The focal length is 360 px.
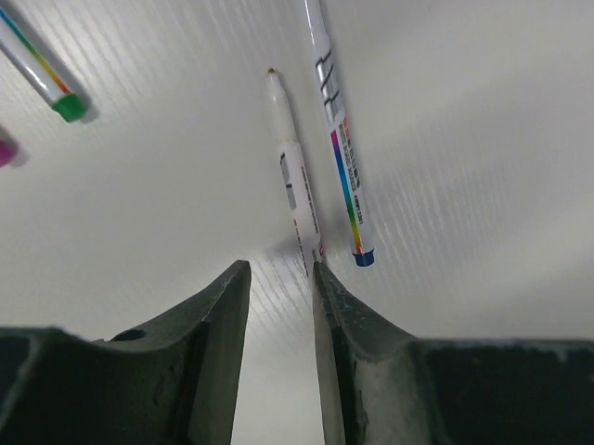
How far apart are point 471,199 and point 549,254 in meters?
0.05

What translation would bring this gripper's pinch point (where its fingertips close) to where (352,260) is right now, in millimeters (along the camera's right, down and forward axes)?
(26, -2, 26)

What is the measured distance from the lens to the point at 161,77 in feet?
0.47

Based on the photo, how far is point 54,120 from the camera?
0.487ft

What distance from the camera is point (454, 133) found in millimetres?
158

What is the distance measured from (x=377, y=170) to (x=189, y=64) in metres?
0.09

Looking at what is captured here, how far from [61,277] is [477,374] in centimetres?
18.9

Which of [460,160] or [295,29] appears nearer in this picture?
[295,29]

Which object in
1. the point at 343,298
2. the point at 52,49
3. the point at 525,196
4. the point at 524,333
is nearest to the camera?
the point at 343,298

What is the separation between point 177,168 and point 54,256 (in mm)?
74

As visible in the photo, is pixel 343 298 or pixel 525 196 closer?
pixel 343 298

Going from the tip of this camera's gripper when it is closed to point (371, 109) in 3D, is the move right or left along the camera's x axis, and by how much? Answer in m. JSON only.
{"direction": "right", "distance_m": 0.031}

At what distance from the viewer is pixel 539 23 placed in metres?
0.14

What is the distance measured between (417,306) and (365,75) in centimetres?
11.5

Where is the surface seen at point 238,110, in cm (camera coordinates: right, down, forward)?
(-2.4, -4.7, 15.0)

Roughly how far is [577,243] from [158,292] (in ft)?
0.69

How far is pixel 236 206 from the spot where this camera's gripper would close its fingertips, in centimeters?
4.2

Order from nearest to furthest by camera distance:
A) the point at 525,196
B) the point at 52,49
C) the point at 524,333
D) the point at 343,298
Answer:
the point at 343,298 < the point at 52,49 < the point at 525,196 < the point at 524,333

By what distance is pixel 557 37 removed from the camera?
0.481 feet

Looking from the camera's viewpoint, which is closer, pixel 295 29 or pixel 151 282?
pixel 295 29

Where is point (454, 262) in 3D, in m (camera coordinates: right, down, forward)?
(0.078, 0.019, 0.179)

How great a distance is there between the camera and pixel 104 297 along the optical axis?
0.18 metres

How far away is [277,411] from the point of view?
204 millimetres

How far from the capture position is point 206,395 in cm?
7.4

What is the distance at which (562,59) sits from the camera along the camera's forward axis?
0.15 m

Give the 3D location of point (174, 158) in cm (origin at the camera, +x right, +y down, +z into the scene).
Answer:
(-5.2, -2.8, 15.6)

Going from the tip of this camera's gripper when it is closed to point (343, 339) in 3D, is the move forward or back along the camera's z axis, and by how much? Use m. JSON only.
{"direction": "back", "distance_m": 0.072}
